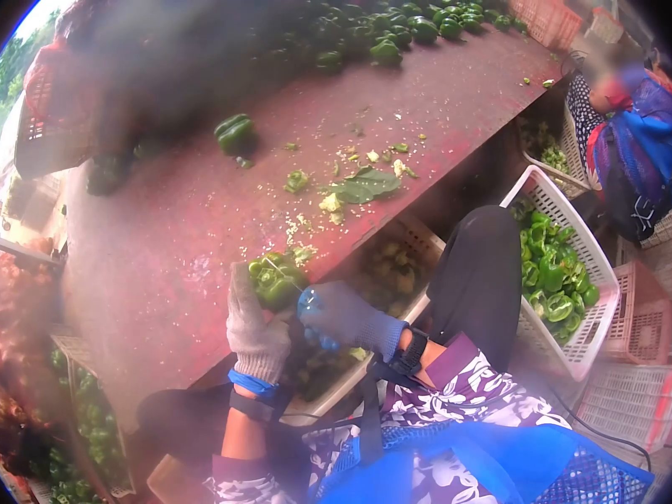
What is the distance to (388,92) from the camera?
523 mm

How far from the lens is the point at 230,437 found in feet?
0.859

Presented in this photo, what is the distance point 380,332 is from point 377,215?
227mm

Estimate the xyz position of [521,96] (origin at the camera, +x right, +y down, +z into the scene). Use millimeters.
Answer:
(526, -454, 494)

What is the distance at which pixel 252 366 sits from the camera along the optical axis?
11.72 inches

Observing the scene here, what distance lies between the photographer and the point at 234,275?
1.043 feet

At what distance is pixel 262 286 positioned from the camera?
1.146ft

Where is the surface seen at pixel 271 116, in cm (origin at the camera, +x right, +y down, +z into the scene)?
(-14.8, -31.9, 53.6)

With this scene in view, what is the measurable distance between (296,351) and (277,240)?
309mm

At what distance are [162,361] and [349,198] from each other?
48.9cm

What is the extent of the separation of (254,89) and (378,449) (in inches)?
30.58

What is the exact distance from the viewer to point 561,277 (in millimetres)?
463

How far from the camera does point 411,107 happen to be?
1.643 feet

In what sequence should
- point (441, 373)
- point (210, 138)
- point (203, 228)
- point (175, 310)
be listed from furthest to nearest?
1. point (210, 138)
2. point (203, 228)
3. point (175, 310)
4. point (441, 373)

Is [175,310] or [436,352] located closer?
[436,352]

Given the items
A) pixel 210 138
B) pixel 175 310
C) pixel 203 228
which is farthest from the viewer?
pixel 210 138

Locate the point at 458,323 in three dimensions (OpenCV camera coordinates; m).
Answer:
(0.167, 0.096, 0.315)

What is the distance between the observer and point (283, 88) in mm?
545

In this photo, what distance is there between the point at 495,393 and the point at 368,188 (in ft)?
1.252

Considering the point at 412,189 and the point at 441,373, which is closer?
the point at 441,373

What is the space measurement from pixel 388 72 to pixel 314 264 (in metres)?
0.529

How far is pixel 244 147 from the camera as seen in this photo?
1.591 ft

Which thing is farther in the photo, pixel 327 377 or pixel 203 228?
pixel 327 377
